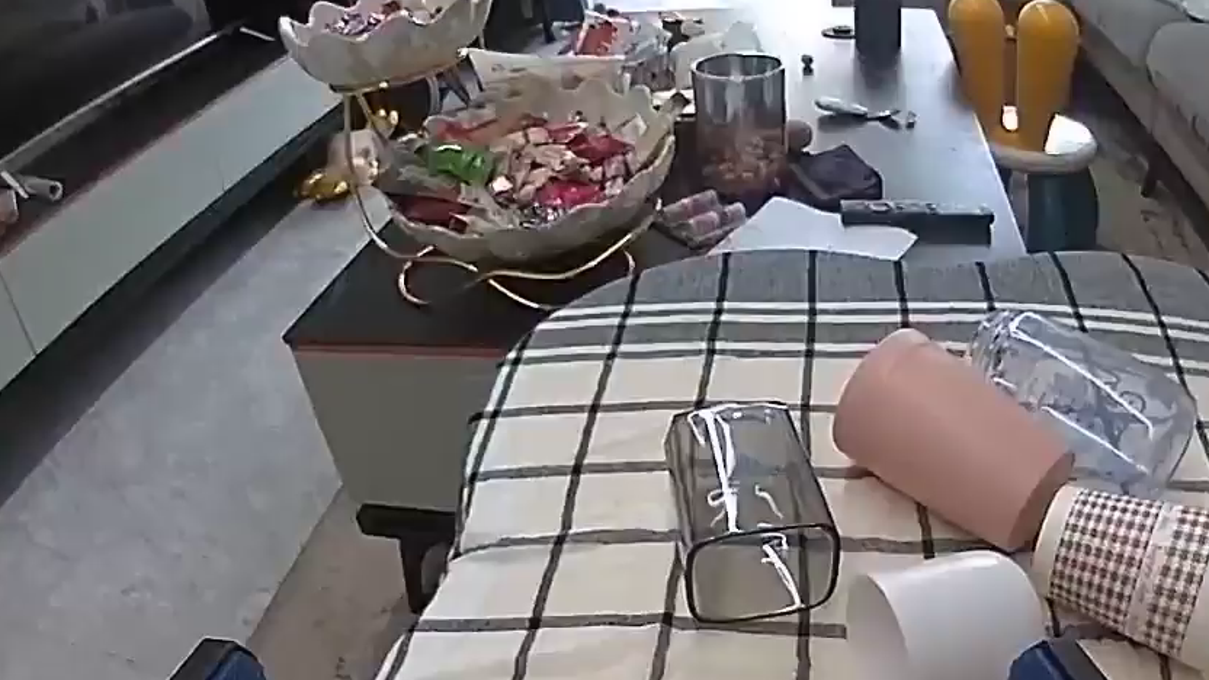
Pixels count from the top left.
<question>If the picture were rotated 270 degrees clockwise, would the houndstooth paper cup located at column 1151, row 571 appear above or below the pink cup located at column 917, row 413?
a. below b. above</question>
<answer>b.</answer>
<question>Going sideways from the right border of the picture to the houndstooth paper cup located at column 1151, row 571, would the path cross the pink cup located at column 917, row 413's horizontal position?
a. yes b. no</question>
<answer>b.</answer>
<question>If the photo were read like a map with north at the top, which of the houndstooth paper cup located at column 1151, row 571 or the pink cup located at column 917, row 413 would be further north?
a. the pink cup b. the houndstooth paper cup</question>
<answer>a.</answer>
